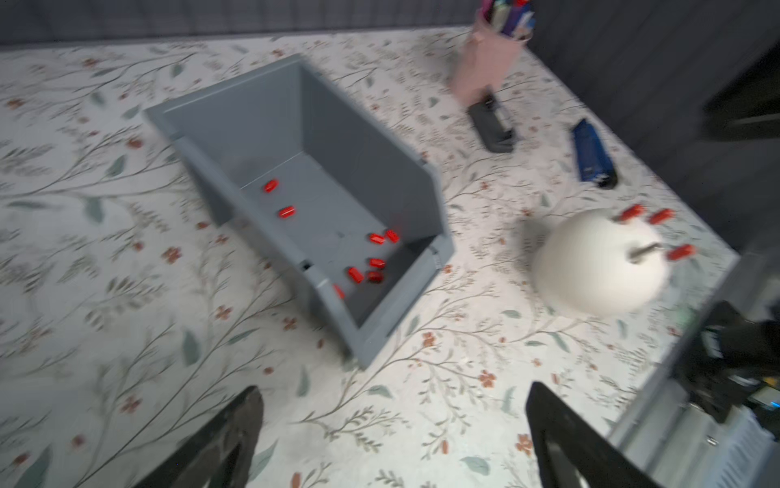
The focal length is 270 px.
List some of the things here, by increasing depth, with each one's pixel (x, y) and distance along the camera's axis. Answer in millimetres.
small red cylinder: [682, 253], 272 mm
white round object: [584, 268], 296 mm
gray plastic bin: [352, 219], 343 mm
pink pen cup: [485, 59], 455 mm
black stapler: [492, 123], 484 mm
blue stapler: [594, 163], 488 mm

